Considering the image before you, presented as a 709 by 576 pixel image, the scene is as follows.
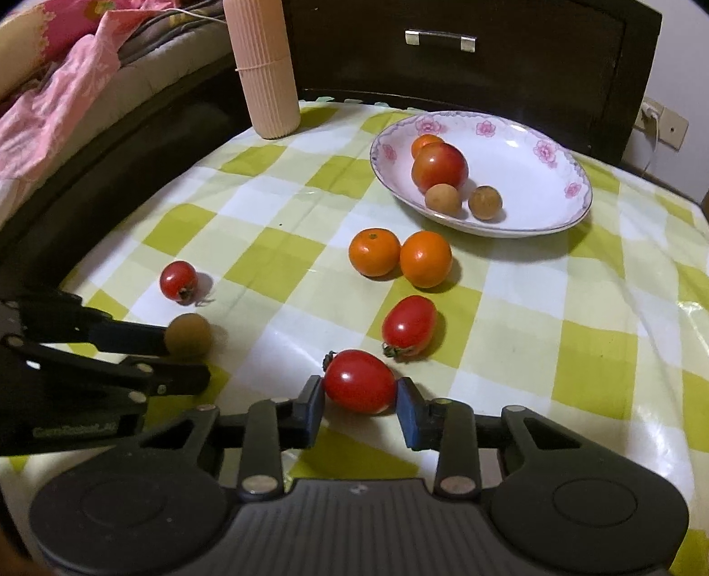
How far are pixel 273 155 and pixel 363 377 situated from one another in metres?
0.278

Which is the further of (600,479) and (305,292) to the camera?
(305,292)

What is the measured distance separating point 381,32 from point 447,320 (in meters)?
0.411

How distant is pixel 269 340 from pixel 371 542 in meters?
0.164

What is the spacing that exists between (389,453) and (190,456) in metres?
0.113

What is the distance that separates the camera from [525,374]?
0.167 m

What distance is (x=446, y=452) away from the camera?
6.9 centimetres

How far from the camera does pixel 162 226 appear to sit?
0.902 feet

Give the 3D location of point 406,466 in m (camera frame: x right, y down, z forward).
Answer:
(0.025, 0.085, 0.145)

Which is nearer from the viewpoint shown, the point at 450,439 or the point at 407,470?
the point at 450,439

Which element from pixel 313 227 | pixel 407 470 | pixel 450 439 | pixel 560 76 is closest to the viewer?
pixel 450 439

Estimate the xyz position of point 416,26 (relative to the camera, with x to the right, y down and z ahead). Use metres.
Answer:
(0.079, -0.347, 0.341)

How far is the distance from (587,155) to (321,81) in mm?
416

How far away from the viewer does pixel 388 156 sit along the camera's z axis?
270mm

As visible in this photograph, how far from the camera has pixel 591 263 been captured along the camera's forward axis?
203 millimetres

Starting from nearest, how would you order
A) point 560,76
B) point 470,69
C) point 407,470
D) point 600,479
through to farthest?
1. point 600,479
2. point 407,470
3. point 560,76
4. point 470,69

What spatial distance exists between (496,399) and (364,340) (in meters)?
0.082

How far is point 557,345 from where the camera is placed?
174mm

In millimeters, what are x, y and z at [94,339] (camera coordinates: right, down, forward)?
(-149, 26, 149)

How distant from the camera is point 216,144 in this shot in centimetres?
42.8

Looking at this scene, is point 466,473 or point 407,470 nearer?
point 466,473

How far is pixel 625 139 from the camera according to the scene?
312mm

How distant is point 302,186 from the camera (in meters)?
0.289
